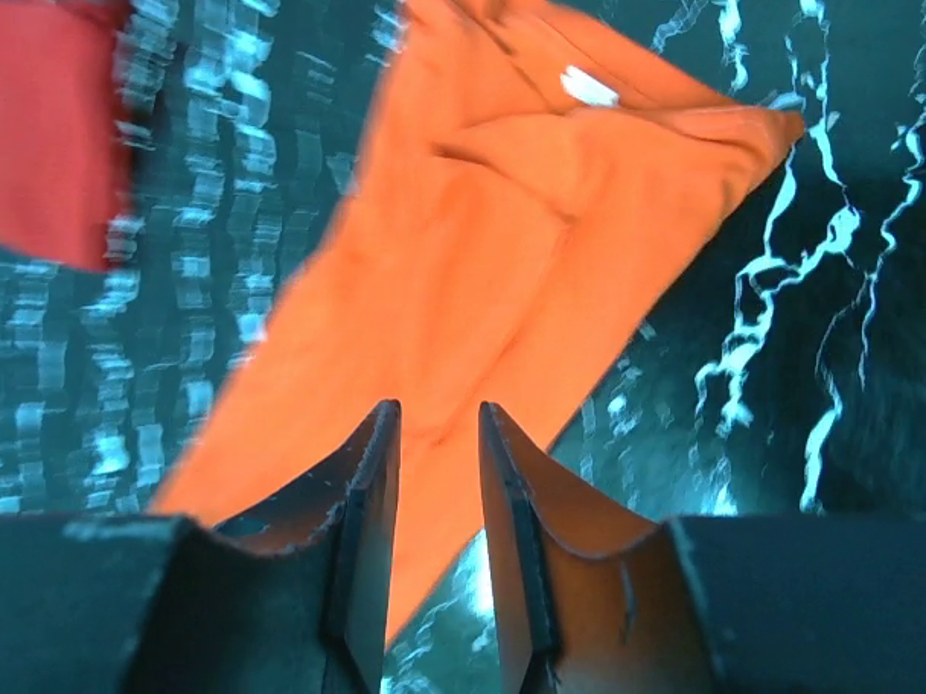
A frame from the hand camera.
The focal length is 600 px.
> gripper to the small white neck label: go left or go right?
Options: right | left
right
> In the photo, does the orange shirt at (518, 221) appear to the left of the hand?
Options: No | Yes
No
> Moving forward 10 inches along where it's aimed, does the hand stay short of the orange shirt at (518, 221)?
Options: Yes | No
No
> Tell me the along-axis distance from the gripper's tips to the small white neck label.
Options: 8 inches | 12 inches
8 inches
